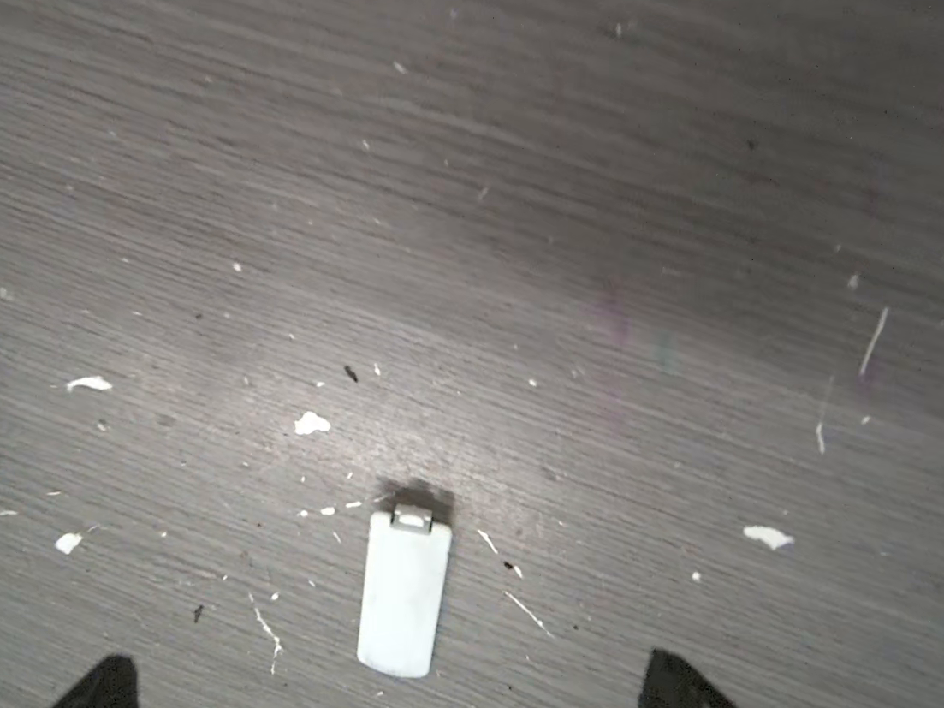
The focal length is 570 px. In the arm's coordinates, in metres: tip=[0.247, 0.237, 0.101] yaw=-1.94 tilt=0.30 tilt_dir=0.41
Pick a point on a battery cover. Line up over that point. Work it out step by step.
Battery cover: pixel (404, 592)
Spot straight below the gripper: (448, 460)
Error right in the image ≈ -0.012 m
Error up in the image ≈ -0.041 m
Image right, in the arm's axes = (cos(yaw), sin(yaw)) = (cos(-1.94), sin(-1.94)) = (-0.361, -0.933)
Image up, in the arm's axes = (-sin(yaw), cos(yaw)) = (0.933, -0.361)
Move = error right × image right + error up × image up = -0.012 × (-0.361, -0.933) + (-0.041) × (0.933, -0.361) = (-0.034, 0.026) m
New position = tip + move = (0.247, 0.237) + (-0.034, 0.026) = (0.213, 0.263) m
Distance to move = √((-0.034)² + 0.026²) = 0.043 m
Already lined up (within 0.02 m)? 0.043 ≥ 0.02, so no
